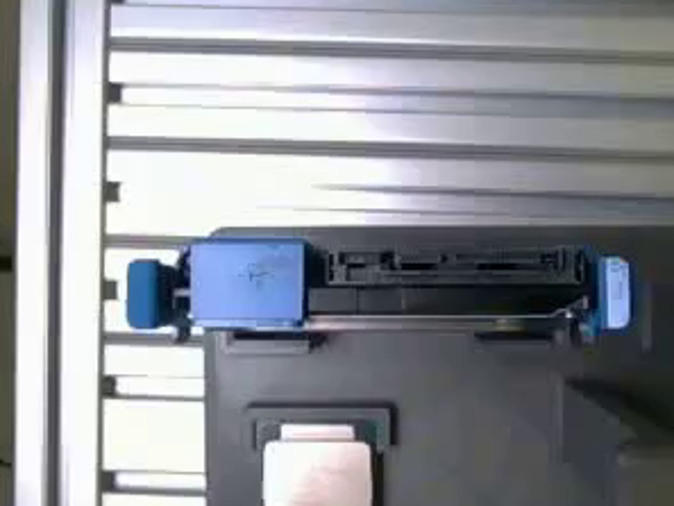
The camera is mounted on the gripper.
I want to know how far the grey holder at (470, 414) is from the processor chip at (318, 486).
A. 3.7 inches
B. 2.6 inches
B. 2.6 inches

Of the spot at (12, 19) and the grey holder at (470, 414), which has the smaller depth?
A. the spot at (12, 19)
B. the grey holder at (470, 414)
B. the grey holder at (470, 414)

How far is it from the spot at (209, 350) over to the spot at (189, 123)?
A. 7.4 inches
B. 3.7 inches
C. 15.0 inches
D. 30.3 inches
B. 3.7 inches

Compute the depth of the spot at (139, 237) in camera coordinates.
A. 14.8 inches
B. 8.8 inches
A. 14.8 inches

